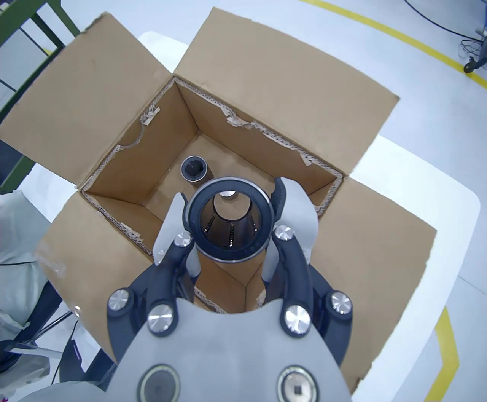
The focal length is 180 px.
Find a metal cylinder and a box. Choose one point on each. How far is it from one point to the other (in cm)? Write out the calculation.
Metal cylinder: pixel (195, 169), depth ≈ 35.4 cm
Box: pixel (254, 101), depth ≈ 25.0 cm
Difference in the image plane ≈ 13.4 cm
Depth difference = 35.4 - 25.0 = 10.4 cm
Straight-line distance = √(difference in the image plane² + depth difference²) = √(13.4² + 10.4²) = 17.0 cm
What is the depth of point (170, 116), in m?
0.321
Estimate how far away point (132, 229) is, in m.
0.253
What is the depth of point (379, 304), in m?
0.183
